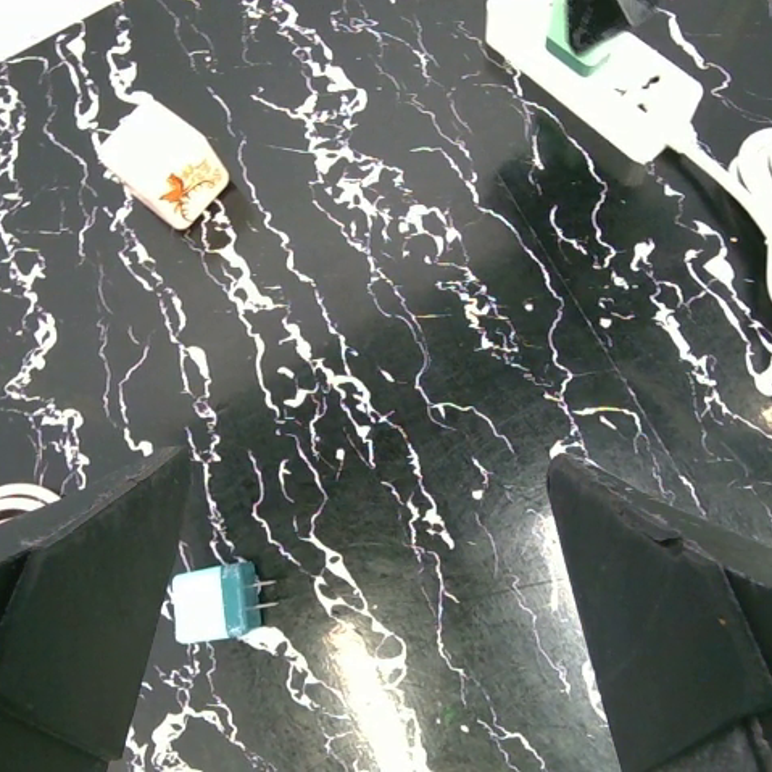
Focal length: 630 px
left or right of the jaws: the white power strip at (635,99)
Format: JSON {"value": "right"}
